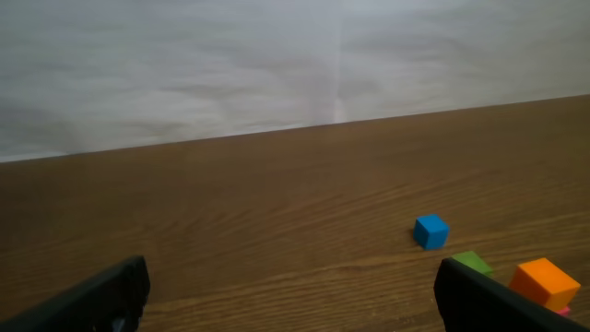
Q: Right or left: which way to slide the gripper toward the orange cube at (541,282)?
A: Right.
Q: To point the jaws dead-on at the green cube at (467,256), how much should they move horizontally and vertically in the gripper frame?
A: Right 17.1 cm, down 14.1 cm.
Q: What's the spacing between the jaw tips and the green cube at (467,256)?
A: ~27.9 cm.
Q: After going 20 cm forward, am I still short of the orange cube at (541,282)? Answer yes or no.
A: No.
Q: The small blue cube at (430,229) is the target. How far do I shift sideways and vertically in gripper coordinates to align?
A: Right 14.7 cm, down 13.7 cm.
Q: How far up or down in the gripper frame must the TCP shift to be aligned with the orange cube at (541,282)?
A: Down 9.8 cm.
